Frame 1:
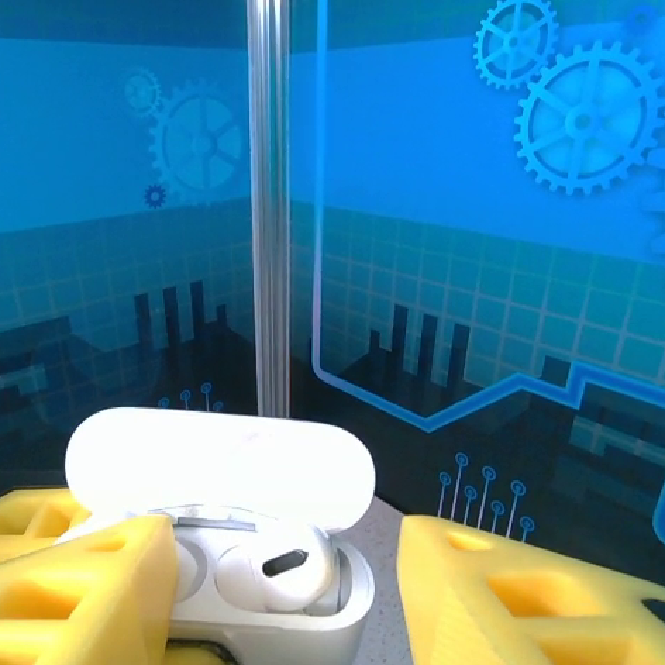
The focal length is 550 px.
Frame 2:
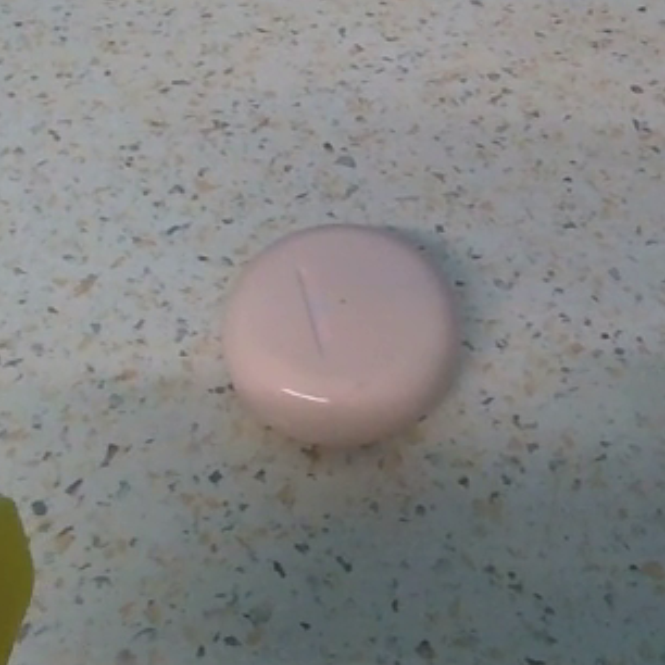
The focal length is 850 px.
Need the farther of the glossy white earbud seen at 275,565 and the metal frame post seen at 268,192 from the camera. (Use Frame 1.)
the metal frame post

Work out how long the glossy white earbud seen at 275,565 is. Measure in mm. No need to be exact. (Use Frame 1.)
21 mm

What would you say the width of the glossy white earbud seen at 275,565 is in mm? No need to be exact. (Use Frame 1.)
15 mm

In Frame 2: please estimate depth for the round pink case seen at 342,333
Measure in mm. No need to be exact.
168 mm

